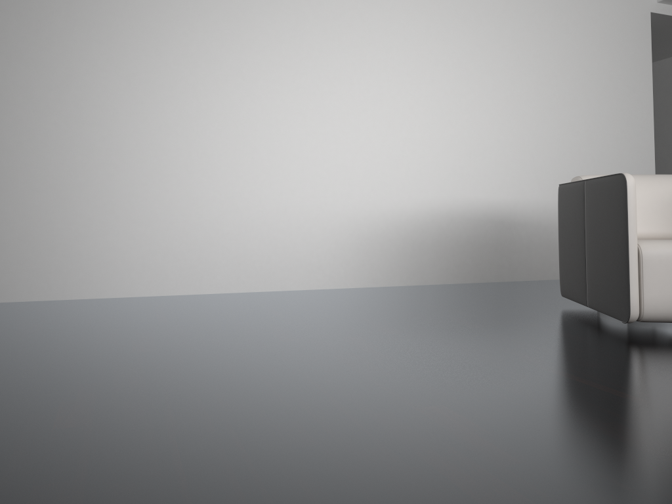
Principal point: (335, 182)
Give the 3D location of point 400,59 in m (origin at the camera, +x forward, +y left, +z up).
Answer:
(4.12, -0.46, 0.88)

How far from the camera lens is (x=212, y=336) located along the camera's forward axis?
227 cm

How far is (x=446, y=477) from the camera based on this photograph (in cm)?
104

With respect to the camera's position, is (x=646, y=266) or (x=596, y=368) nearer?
(x=596, y=368)

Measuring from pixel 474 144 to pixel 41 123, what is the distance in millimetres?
2887

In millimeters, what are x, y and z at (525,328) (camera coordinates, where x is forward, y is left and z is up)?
(2476, -814, -625)

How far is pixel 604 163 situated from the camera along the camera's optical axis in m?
4.73

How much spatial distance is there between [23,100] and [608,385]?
3.18 meters

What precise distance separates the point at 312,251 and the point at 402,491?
2.83 m

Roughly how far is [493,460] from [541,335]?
4.36 ft

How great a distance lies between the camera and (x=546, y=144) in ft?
14.9

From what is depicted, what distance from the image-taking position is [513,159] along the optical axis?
4410 mm

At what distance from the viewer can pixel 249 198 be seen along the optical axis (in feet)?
12.1

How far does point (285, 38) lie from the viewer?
382cm

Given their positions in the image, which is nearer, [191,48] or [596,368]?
[596,368]

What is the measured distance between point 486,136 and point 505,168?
0.94 feet

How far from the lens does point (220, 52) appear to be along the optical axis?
3663mm

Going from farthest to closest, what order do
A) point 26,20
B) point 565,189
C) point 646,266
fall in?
point 26,20 → point 565,189 → point 646,266

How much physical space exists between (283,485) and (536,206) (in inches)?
151

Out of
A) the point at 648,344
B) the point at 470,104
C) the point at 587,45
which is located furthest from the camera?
the point at 587,45

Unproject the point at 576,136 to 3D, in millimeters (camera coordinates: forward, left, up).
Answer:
(4636, -1930, 368)

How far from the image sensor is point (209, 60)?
3.63 meters

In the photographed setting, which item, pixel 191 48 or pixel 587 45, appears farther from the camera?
pixel 587 45
